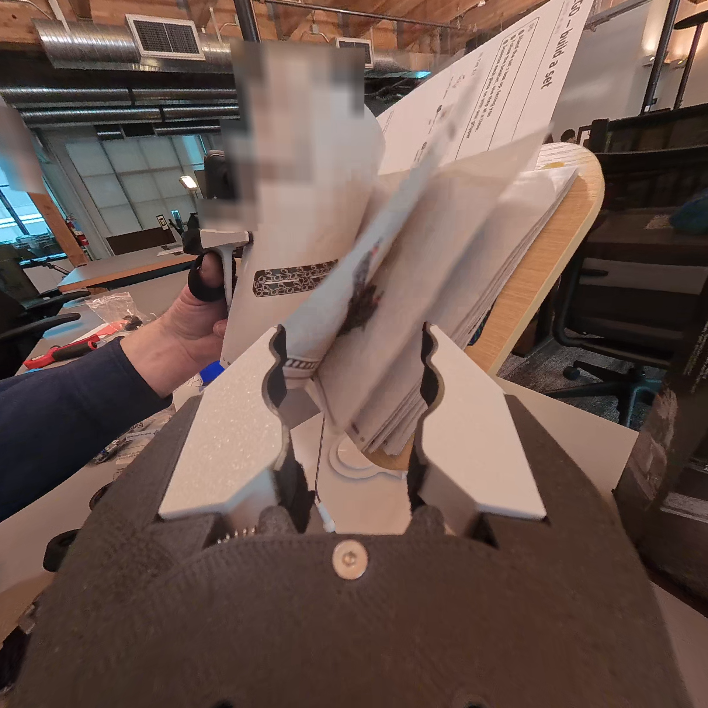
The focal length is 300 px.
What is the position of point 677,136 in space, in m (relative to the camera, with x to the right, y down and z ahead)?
(0.743, -0.501, 0.683)

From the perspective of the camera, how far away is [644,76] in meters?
4.283

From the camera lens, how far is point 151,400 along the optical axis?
0.312 m

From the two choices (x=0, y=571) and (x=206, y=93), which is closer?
(x=0, y=571)

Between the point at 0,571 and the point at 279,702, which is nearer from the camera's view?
the point at 279,702

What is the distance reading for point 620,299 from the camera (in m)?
0.909

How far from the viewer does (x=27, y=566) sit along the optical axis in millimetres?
339

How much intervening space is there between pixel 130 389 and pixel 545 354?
1907 mm

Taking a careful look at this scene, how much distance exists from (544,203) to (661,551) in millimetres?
285

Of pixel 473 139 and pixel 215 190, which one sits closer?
pixel 473 139

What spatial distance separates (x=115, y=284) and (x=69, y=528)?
1.725 metres

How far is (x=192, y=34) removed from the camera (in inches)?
135.09

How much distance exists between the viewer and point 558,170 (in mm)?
173

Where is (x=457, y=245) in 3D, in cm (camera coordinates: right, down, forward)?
(5.5, -5.8, 15.9)

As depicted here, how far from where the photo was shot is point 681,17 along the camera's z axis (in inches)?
174.57

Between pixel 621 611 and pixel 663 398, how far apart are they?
0.272 meters

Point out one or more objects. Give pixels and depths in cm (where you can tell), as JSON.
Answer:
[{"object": "table", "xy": [555, 429]}, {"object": "instruction booklet", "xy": [383, 306], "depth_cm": 18.8}, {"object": "tilted wooden board", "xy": [544, 276], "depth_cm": 16.2}]

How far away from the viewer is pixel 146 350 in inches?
12.07
